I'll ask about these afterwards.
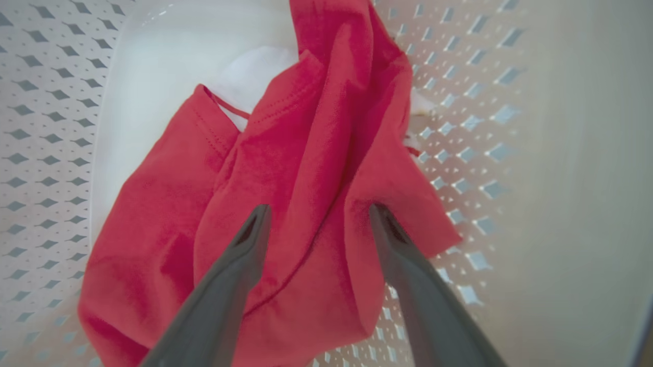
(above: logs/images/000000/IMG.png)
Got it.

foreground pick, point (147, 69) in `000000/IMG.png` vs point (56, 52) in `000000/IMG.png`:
point (56, 52) in `000000/IMG.png`
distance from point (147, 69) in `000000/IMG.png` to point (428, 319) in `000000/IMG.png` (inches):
8.4
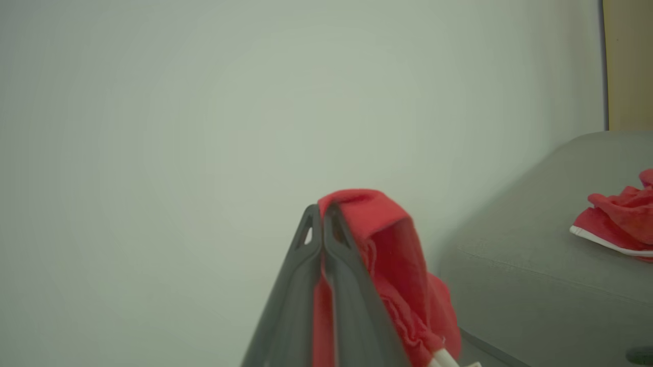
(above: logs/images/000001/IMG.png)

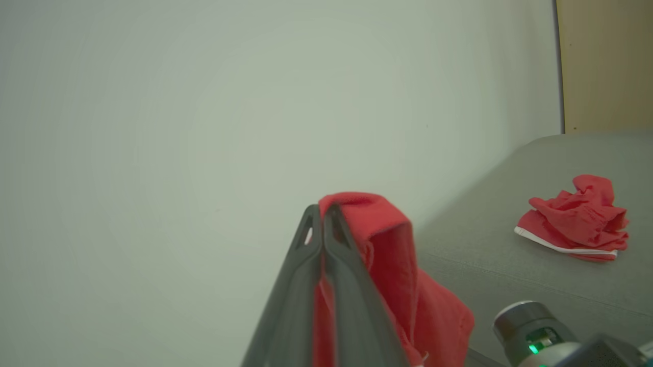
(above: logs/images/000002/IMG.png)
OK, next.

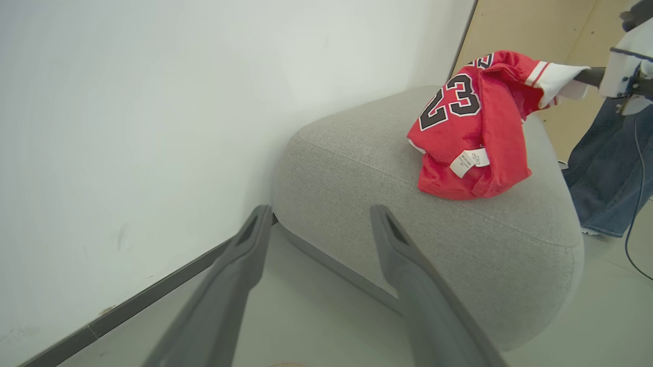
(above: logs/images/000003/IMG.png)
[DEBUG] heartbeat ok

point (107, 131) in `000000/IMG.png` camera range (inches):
6.7
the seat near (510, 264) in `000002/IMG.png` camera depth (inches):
18.5
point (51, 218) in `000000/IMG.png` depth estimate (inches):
5.7
